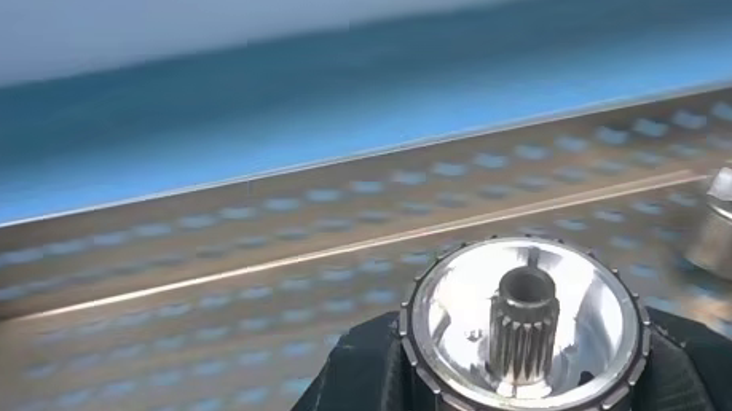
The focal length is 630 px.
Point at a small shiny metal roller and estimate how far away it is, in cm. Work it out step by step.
Position in the image: (527, 336)
Edge pixels: (412, 366), (643, 366)
Span in pixels = 643 - 412 = 231 px
Real span ≈ 3.2 cm
Distance from the camera = focal length × real span / span in pixels = 630 × 3.2 / 231 = 8.7 cm
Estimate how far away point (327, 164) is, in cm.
23.3
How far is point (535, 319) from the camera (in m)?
0.09
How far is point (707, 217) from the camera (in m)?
0.24
